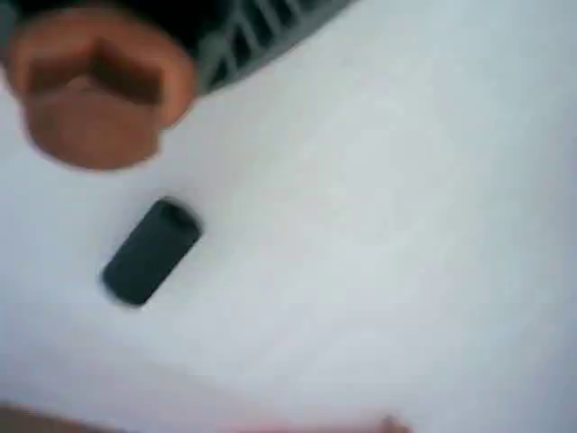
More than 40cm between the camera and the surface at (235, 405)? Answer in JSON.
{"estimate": false}

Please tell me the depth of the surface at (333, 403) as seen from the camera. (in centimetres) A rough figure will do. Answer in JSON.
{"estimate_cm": 23}

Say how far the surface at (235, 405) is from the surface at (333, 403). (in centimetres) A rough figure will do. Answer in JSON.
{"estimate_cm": 6}

